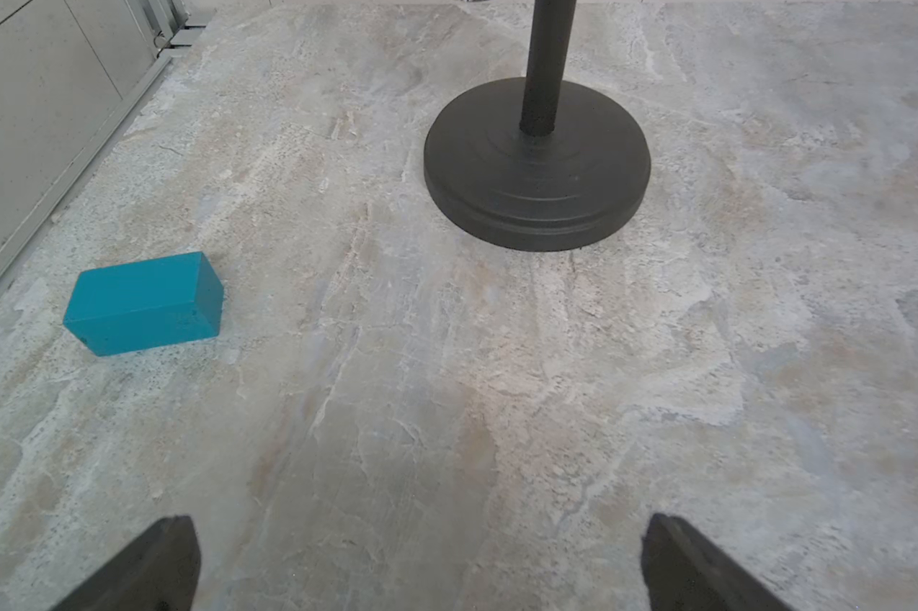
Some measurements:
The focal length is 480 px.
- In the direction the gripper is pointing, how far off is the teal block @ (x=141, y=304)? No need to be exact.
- 9 cm.
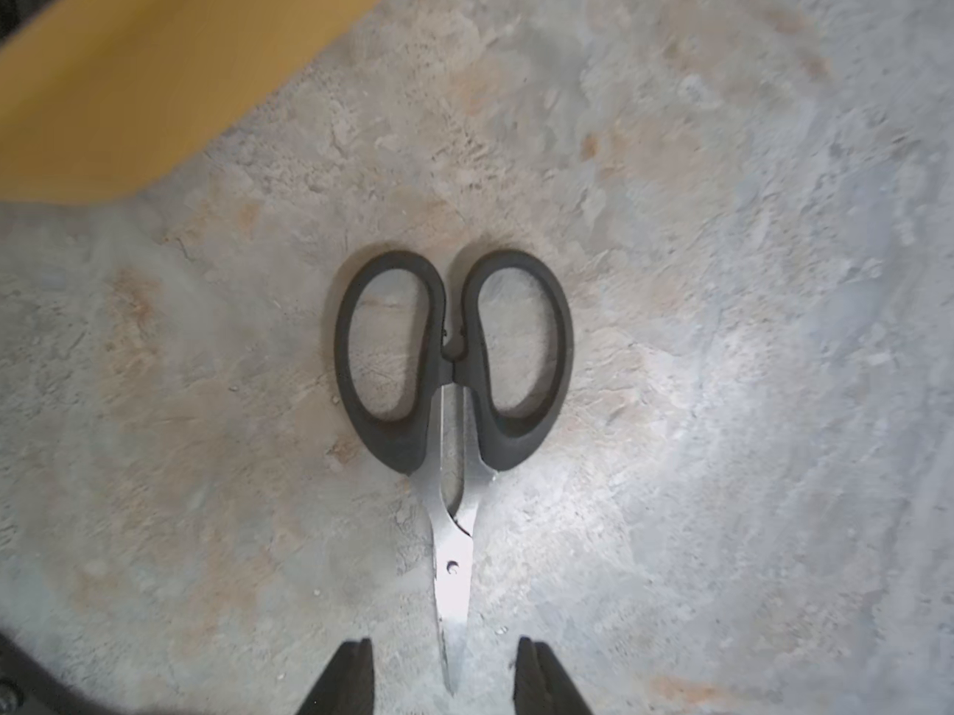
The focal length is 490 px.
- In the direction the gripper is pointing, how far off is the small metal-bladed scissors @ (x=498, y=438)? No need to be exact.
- 4 cm.
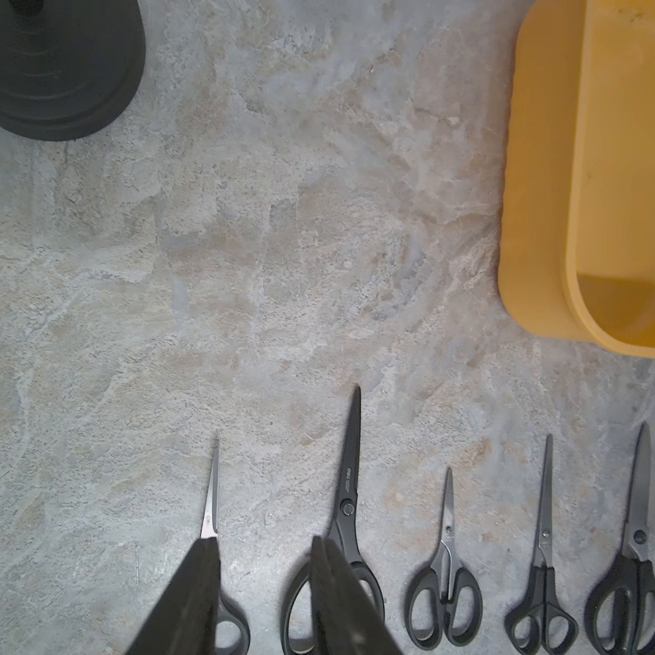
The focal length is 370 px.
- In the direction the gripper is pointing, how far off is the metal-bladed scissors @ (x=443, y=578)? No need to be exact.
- 9 cm.
